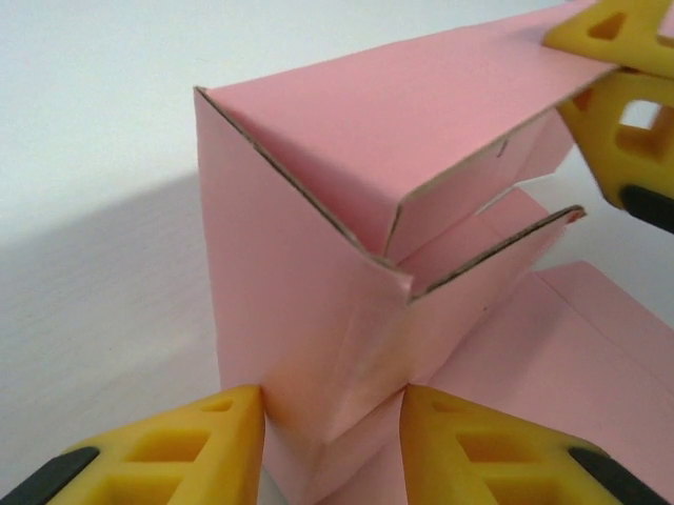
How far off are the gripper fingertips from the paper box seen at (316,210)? approximately 2.3in
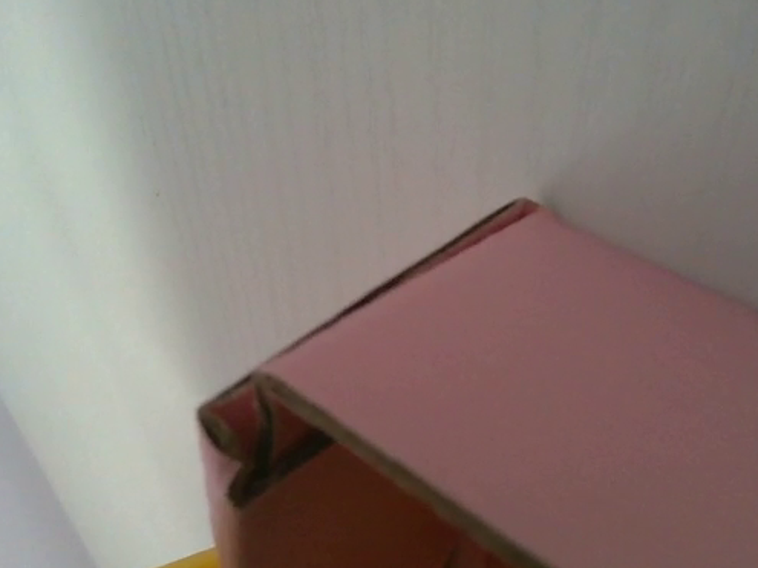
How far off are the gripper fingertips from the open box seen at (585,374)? approximately 2.0in
